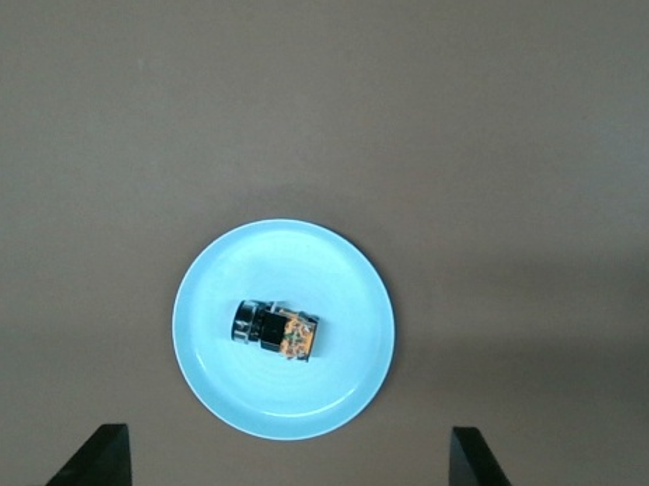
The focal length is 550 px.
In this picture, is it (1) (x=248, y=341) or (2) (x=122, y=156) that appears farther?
(2) (x=122, y=156)

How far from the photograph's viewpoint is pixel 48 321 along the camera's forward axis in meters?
0.491

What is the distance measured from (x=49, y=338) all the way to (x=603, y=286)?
0.482 m

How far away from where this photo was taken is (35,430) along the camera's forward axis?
50.0 centimetres

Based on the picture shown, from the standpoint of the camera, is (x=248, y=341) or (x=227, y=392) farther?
(x=227, y=392)

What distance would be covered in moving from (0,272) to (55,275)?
5.4 cm

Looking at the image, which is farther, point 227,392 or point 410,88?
point 227,392

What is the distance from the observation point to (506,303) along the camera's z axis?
44.5 centimetres

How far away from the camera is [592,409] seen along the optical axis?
0.443 meters

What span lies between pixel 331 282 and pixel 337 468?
6.48 inches

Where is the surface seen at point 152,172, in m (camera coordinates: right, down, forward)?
(-0.150, -0.061, 0.472)

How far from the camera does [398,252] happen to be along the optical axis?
45.3 centimetres

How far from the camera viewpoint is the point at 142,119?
1.540ft

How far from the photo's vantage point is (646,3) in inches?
16.48

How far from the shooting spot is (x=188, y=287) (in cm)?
46.0

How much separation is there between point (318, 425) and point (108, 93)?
0.338 m

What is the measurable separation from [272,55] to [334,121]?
0.248ft

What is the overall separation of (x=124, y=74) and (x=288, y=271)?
221 mm

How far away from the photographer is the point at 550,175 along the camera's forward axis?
1.427 feet

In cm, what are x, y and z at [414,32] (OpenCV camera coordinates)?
(7.2, -17.0, 44.0)

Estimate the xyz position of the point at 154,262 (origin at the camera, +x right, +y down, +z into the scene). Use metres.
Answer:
(-0.149, 0.017, 0.477)
